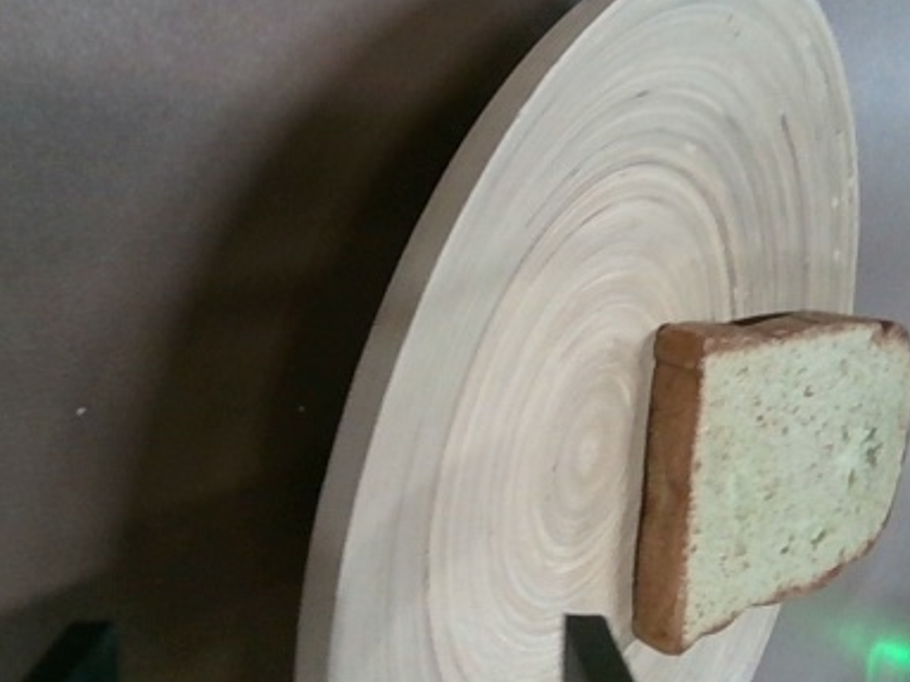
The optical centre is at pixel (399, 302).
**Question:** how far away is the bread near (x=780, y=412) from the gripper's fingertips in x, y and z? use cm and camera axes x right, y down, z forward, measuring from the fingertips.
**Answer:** (14.7, -2.3, 16.5)

